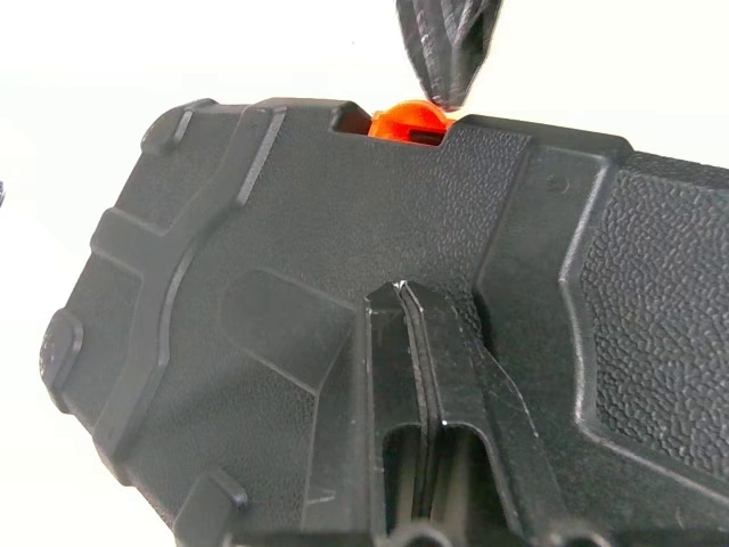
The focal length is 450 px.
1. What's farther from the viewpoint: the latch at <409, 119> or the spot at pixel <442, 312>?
The latch at <409, 119>
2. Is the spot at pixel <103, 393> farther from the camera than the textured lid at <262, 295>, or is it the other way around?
The spot at pixel <103, 393>
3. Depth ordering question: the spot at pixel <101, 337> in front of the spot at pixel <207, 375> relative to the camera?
No
